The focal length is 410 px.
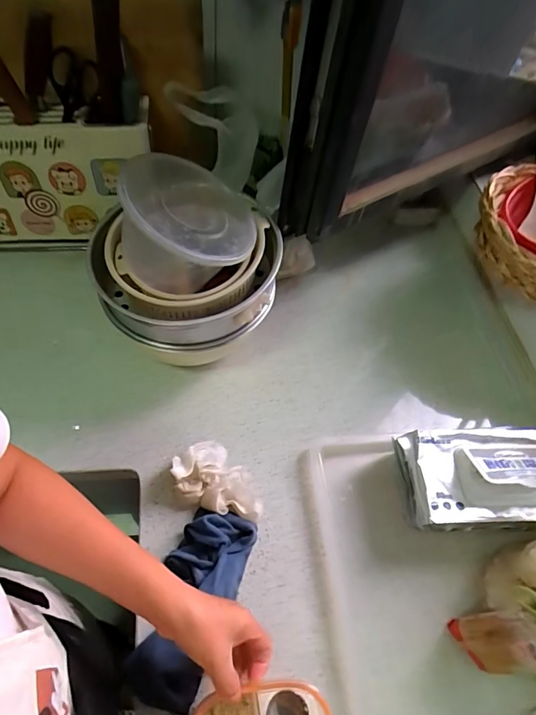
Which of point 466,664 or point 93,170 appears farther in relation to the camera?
point 93,170

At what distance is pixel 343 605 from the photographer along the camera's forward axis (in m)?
0.50

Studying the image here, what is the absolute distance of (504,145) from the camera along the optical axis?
0.77 metres

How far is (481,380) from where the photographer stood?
71.5cm

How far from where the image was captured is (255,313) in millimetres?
550

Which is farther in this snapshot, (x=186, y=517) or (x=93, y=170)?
(x=93, y=170)

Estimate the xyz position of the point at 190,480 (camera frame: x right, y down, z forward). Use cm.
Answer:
(-10.7, 16.7, 53.5)

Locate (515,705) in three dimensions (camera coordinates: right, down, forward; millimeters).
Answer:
(266, 380, 458)

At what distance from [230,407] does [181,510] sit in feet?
0.56

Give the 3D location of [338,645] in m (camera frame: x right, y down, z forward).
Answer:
(0.080, 0.339, 0.473)

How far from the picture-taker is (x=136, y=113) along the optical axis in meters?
0.57

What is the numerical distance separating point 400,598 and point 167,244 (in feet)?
1.63

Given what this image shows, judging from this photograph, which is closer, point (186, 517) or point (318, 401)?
point (186, 517)

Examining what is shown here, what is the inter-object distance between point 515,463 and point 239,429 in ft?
1.13

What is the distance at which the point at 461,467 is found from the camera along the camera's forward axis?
1.733ft

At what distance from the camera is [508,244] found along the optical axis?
618mm

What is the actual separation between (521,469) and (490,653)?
0.20m

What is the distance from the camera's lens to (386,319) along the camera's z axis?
764 millimetres

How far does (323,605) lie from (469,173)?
0.74m

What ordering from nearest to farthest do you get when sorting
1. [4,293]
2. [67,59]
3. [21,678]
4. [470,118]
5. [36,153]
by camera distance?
1. [21,678]
2. [67,59]
3. [36,153]
4. [470,118]
5. [4,293]

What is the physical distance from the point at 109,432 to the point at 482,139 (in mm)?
740

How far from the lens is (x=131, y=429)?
0.60 m

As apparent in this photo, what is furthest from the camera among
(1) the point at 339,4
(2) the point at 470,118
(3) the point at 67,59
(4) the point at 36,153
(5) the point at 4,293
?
(5) the point at 4,293
